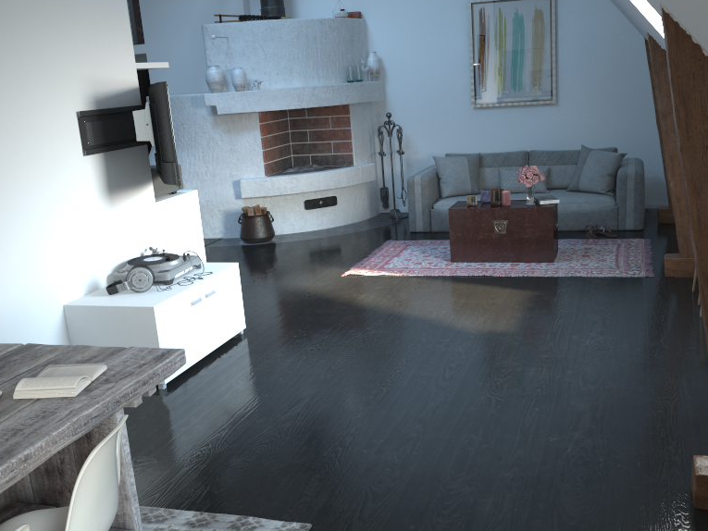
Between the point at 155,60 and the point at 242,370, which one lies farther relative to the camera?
the point at 155,60

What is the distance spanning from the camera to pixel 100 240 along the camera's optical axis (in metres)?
5.22

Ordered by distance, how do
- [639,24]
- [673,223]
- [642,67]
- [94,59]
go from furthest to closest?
[642,67] > [673,223] > [639,24] > [94,59]

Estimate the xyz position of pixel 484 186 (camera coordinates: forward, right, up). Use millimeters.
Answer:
(9094, 1449, 877)

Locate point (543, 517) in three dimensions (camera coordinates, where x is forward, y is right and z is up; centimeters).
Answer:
(311, 73, -98)

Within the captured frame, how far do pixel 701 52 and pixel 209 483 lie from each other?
2.62 m

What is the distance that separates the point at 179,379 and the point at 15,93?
183 centimetres

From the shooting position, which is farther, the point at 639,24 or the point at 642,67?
the point at 642,67

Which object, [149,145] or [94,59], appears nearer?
[94,59]

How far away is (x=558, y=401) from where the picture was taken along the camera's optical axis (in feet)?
13.7

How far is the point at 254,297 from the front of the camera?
6713 mm

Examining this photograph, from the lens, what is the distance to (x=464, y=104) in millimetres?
9662

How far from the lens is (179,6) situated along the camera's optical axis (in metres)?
10.3

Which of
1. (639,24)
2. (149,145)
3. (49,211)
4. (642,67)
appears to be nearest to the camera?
(49,211)

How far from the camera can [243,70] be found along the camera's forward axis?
890cm

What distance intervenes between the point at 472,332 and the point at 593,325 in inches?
31.5

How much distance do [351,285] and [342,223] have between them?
2.89m

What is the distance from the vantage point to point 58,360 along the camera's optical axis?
2.97 metres

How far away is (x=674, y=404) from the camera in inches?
158

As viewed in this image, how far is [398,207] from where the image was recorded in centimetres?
1022

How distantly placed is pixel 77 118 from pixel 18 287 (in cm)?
112

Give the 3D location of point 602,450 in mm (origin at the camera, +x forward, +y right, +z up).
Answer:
(3615, 1115, -829)

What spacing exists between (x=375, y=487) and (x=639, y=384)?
1.70 metres
